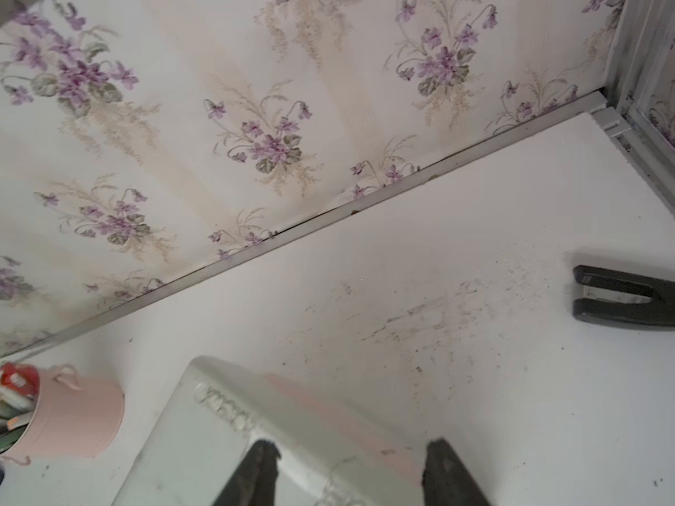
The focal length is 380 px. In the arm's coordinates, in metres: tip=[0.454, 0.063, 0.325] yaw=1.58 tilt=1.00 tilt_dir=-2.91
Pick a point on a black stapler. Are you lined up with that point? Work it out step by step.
Black stapler: at (640, 302)
Going straight down, the gripper lands at: (456, 465)
Offset right in the picture ~ 0.187 m
Offset up in the picture ~ 0.128 m
Picture right, in the arm's axes = (cos(yaw), sin(yaw)) = (cos(1.58), sin(1.58)) = (-0.009, 1.000)
Picture up, in the arm's axes = (-sin(yaw), cos(yaw)) = (-1.000, -0.009)
Move = offset right * picture right + offset up * picture up = 0.187 * (-0.009, 1.000) + 0.128 * (-1.000, -0.009) = (-0.130, 0.186) m
Target = tip + move = (0.454, 0.063) + (-0.130, 0.186) = (0.324, 0.249) m
Length of the move = sqrt((-0.130)**2 + 0.186**2) = 0.227 m
Lined up (within 0.02 m)? 0.227 >= 0.02, so no
